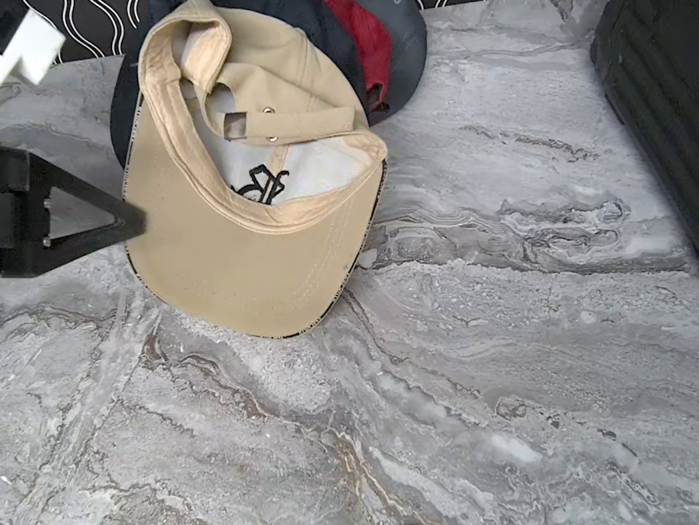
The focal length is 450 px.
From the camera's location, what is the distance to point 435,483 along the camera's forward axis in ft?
1.00

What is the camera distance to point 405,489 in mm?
304

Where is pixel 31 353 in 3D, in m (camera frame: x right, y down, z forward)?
(-0.278, 0.074, 0.369)

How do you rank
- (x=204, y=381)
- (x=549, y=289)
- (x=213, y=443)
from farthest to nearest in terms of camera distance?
(x=549, y=289) > (x=204, y=381) > (x=213, y=443)

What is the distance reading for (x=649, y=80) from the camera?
37.4 cm

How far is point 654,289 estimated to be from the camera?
0.37 meters

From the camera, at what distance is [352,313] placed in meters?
0.37

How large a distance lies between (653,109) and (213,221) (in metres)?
0.35

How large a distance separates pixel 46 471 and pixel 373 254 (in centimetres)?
30.8

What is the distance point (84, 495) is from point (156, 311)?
14.4cm

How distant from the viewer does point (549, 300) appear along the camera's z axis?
36.8 cm

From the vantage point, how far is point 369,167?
12.06 inches

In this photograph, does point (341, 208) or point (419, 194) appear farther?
point (419, 194)

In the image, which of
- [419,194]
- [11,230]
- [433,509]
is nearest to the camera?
[11,230]

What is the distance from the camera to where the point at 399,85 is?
46.3cm

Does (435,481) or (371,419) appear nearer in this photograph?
(435,481)

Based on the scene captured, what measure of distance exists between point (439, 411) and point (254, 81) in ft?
0.84

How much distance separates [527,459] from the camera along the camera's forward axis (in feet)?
1.02

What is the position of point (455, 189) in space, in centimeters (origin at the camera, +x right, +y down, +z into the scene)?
(9.7, -6.2, 42.8)

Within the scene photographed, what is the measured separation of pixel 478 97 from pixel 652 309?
0.25m

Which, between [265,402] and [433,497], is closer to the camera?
[433,497]

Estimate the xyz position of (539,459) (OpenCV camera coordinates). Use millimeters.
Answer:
(131, 128, 310)

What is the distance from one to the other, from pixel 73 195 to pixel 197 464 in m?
0.19
